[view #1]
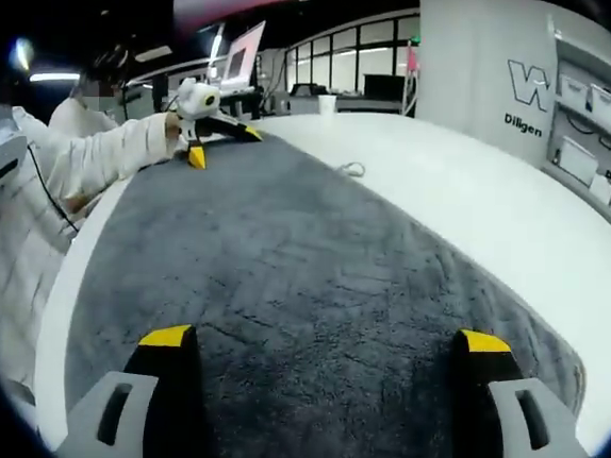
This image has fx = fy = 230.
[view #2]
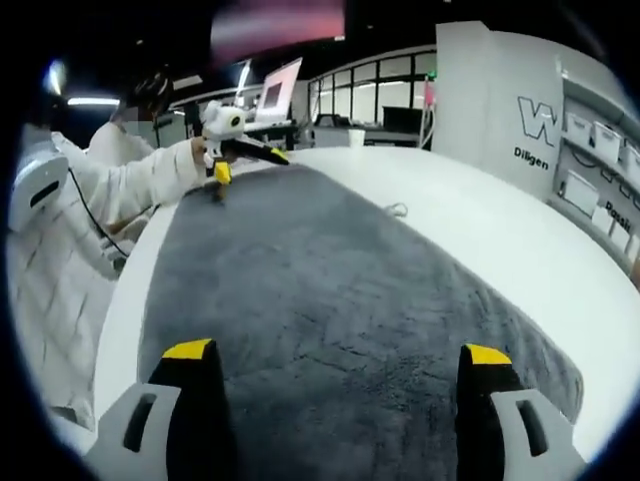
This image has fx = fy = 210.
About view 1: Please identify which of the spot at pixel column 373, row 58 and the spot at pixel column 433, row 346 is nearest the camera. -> spot at pixel column 433, row 346
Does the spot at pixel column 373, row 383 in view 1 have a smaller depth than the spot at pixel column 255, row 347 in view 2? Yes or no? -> yes
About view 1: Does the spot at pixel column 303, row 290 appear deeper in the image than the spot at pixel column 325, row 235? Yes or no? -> no
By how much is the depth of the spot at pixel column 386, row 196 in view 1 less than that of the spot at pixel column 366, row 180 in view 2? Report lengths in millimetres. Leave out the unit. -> 208
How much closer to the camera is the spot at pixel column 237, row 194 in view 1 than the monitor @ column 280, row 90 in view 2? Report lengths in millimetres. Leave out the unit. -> 331
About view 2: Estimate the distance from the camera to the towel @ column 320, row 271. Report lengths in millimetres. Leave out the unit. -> 206
